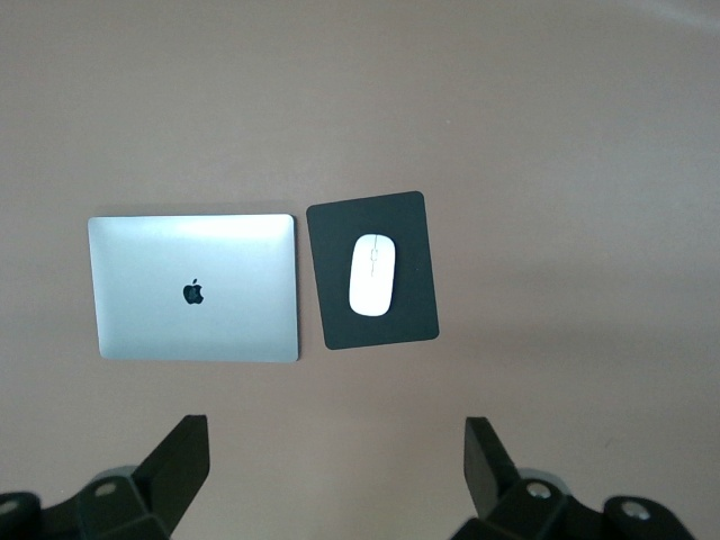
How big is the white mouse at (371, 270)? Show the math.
Actual span ≈ 11.3 cm
Edge pixels: (368, 315), (375, 234)
Apparent span = sqrt((375 - 368)^2 + (315 - 234)^2) = 81 px
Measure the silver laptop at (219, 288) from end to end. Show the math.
Actual span ≈ 30.2 cm
Edge pixels: (94, 291), (296, 287)
Apparent span = sqrt((296 - 94)^2 + (291 - 287)^2) = 202 px
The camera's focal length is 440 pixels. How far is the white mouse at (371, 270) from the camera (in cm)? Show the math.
Distance from the camera = focal length * actual span / apparent span = 440 * 11.3 / 81 = 61.4 cm
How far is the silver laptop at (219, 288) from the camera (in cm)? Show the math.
Distance from the camera = focal length * actual span / apparent span = 440 * 30.2 / 202 = 65.8 cm
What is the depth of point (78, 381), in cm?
66.4
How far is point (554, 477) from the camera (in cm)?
63.2
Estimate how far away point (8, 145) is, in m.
0.626
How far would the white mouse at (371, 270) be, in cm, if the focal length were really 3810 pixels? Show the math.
Distance from the camera = focal length * actual span / apparent span = 3810 * 11.3 / 81 = 531.5 cm
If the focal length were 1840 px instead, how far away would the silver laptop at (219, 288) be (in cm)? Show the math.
Distance from the camera = focal length * actual span / apparent span = 1840 * 30.2 / 202 = 275.1 cm
